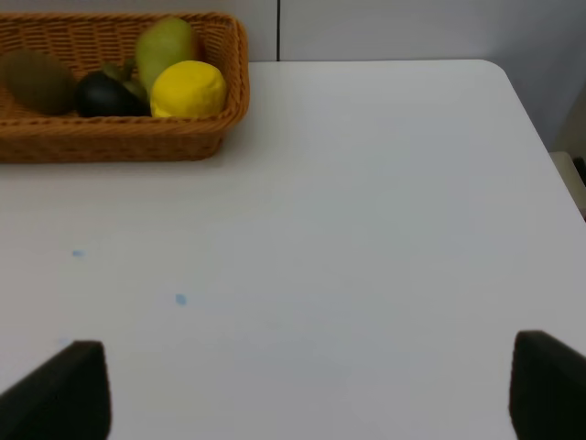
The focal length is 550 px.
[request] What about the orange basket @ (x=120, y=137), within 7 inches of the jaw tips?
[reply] no
